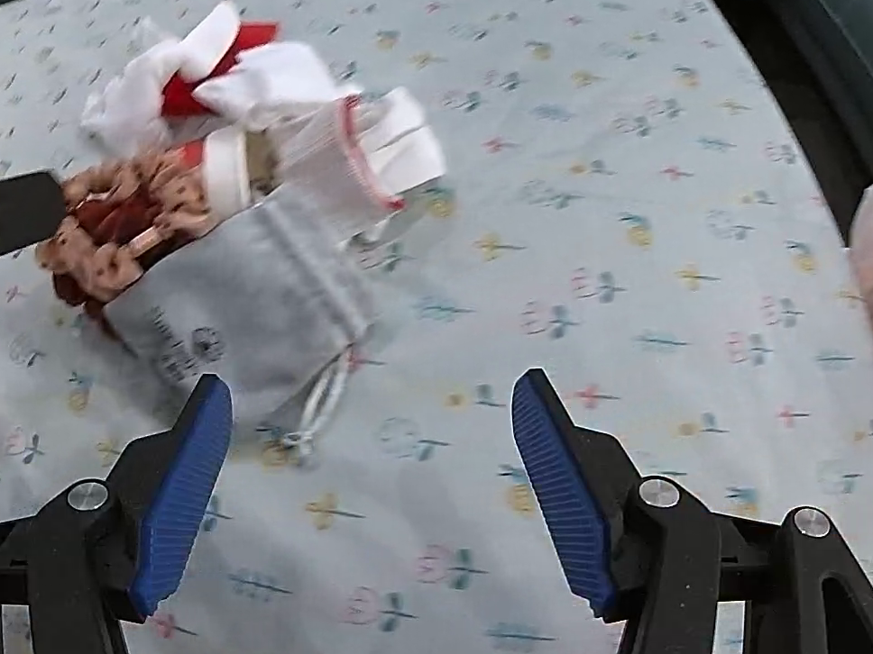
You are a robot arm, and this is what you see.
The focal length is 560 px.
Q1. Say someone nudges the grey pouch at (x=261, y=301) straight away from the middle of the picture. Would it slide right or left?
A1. Left

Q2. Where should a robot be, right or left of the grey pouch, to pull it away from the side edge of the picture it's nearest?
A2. Right

